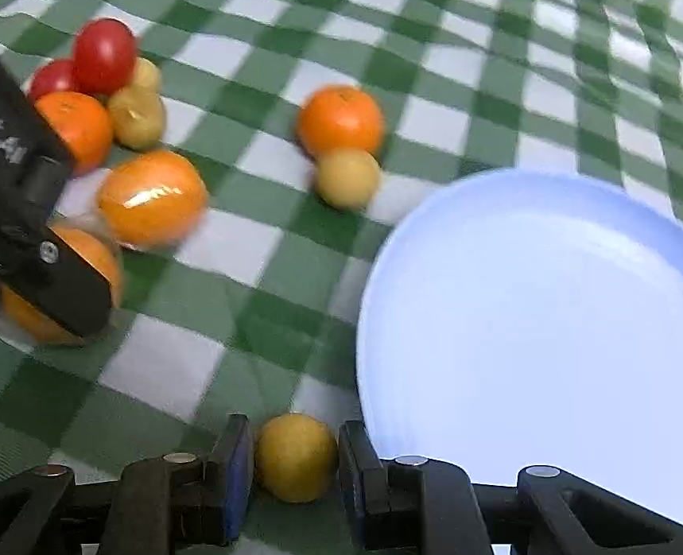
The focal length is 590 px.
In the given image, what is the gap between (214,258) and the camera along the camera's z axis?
0.22 meters

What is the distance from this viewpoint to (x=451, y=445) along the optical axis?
18.8cm

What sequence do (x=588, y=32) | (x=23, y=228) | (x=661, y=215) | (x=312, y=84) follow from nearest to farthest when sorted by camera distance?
(x=23, y=228) → (x=661, y=215) → (x=312, y=84) → (x=588, y=32)

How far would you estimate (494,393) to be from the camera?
204mm

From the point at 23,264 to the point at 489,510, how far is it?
0.383ft

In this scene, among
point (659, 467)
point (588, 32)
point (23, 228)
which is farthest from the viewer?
point (588, 32)

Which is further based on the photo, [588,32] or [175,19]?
[588,32]

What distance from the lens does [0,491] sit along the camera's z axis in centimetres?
7.6

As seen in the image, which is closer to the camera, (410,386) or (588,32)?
(410,386)

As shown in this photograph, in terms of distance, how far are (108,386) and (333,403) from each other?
0.243ft

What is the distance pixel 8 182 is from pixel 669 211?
0.31 meters

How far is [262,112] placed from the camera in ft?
0.93

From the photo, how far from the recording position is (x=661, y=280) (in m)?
0.25

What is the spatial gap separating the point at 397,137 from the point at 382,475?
0.21m

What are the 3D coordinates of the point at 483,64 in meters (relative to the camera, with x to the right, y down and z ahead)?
(0.086, -0.128, 0.335)

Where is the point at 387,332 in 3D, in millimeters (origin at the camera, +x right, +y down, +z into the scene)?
(16, 19, 201)

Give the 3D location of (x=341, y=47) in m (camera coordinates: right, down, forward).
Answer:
(0.001, -0.130, 0.320)

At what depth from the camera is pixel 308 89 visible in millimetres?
298

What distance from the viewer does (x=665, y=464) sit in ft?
0.64

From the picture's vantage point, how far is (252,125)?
27.7 cm

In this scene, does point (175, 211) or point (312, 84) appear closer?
point (175, 211)

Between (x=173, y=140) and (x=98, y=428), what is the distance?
143 millimetres

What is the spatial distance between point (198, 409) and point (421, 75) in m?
0.23
